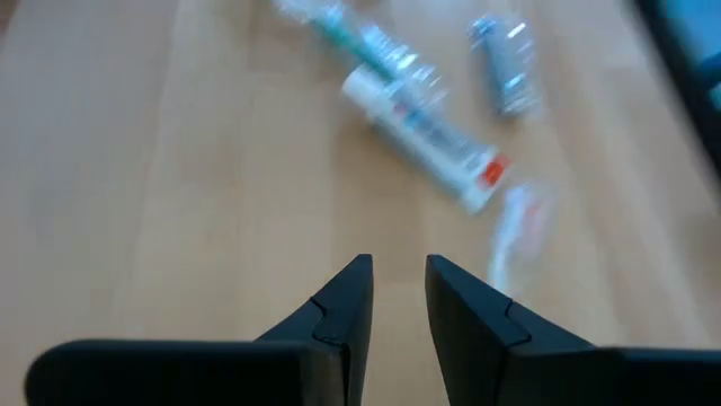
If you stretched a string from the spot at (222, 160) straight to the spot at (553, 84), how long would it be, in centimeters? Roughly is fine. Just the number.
21
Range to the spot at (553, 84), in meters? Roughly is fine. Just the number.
0.24
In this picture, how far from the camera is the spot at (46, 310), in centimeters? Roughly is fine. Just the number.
16
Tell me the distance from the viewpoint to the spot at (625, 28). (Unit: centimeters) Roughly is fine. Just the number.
26
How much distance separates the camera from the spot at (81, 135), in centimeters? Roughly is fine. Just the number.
19
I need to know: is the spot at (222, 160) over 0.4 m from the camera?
no
